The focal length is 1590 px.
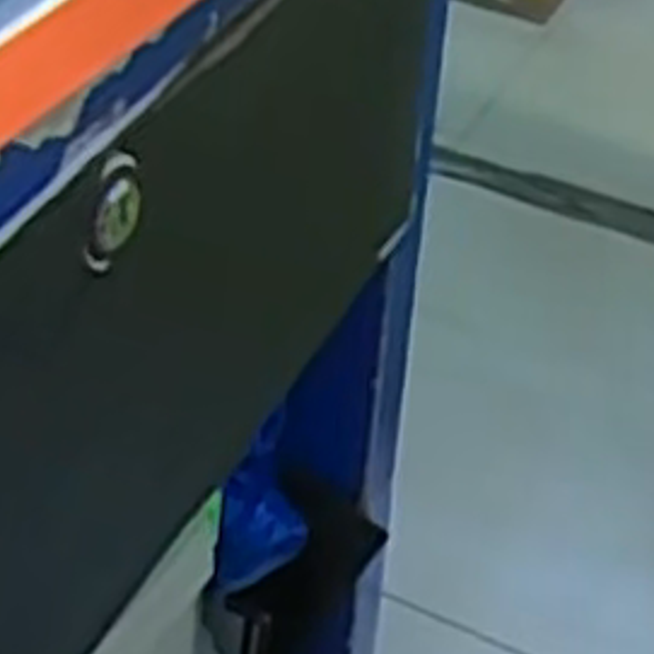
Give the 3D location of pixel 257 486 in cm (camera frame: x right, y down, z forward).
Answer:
(-3.4, 7.7, 78.5)

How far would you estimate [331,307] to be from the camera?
25.62 inches

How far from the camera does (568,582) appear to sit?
129.0 centimetres

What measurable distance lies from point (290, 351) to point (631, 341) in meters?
0.952

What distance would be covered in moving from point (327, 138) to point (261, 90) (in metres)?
0.058

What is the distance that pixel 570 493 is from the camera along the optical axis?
1373 mm

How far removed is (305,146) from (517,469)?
0.838 metres

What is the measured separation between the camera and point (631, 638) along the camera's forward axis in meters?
1.252

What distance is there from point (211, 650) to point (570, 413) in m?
0.684

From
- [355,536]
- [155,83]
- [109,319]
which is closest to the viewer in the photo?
[155,83]

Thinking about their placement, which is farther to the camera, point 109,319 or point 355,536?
point 355,536

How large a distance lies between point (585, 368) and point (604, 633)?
0.315 meters

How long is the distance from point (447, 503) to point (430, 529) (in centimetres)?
4.3

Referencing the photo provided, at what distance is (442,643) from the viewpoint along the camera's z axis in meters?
1.243

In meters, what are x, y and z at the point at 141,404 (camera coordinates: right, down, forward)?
(-0.063, 0.026, 0.541)

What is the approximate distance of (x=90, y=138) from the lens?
415mm

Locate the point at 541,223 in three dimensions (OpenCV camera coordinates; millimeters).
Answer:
(226, -110, 1678)

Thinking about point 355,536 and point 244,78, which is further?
point 355,536

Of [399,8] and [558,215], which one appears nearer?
[399,8]

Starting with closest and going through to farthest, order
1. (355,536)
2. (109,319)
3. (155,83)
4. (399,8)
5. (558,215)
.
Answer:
1. (155,83)
2. (109,319)
3. (399,8)
4. (355,536)
5. (558,215)

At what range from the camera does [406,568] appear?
4.249 ft

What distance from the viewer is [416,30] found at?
62.4 centimetres

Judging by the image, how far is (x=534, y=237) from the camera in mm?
1663
